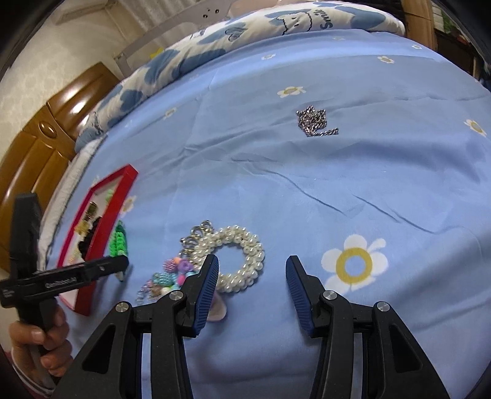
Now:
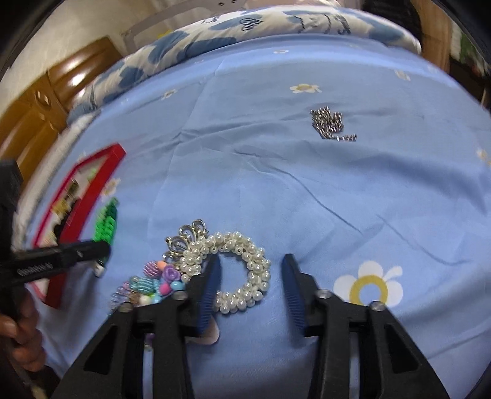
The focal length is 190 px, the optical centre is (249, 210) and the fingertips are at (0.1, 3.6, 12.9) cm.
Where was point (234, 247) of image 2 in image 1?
[234, 237]
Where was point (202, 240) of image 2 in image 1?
[209, 236]
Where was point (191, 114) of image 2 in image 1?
[192, 130]
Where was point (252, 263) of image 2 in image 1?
[247, 247]
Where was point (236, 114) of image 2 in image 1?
[231, 125]
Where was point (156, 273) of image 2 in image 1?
[173, 268]
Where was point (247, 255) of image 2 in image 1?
[243, 241]
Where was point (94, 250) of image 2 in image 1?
[113, 264]
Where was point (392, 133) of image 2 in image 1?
[373, 119]
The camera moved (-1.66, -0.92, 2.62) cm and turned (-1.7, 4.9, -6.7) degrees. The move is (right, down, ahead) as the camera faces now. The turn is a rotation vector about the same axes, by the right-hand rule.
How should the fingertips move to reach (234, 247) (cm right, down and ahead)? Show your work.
In image 1: (234, 237)
Lens distortion: small
With the camera's turn undone = (234, 237) rotated by (1.7, -4.9, 6.7) degrees = (215, 229)
Parallax in x = 215 - 234 = -19 px
Pixels from centre = 215 - 249 = -34 px
Depth = (focal length × move right - pixels from centre × move ahead) / parallax = (190 × (-1.66) - (-34) × 2.62) / (-19) = (-315.4 - (-89.08)) / (-19) = -226.32 / (-19) = 11.9 cm
Right of the camera = (x - centre x) × depth / focal length = (234 - 249) × 11.9 / 190 = -0.9 cm
Down from the camera = (y - centre y) × depth / focal length = (247 - 210) × 11.9 / 190 = 2.3 cm
From the fingertips = (right, down, depth) - fingertips = (-0.9, 2.3, 11.9) - (0.1, 3.6, 12.9) = (-1.0, -1.3, -1.0) cm
Between the fingers? maybe
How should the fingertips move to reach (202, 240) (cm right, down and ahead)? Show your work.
In image 1: (209, 236)
Lens distortion: small
With the camera's turn undone = (209, 236) rotated by (1.7, -4.9, 6.7) degrees = (189, 225)
Parallax in y = 225 - 240 = -15 px
Pixels from centre = 225 - 210 = 15 px
Depth = (focal length × move down - pixels from centre × move ahead) / parallax = (190 × (-0.92) - 15 × 2.62) / (-15) = (-174.8 - 39.3) / (-15) = -214.1 / (-15) = 14.3 cm
Right of the camera = (x - centre x) × depth / focal length = (202 - 249) × 14.3 / 190 = -3.5 cm
Down from the camera = (y - centre y) × depth / focal length = (240 - 210) × 14.3 / 190 = 2.3 cm
From the fingertips = (right, down, depth) - fingertips = (-3.5, 2.3, 14.3) - (0.1, 3.6, 12.9) = (-3.6, -1.3, 1.4) cm
Between the fingers? no
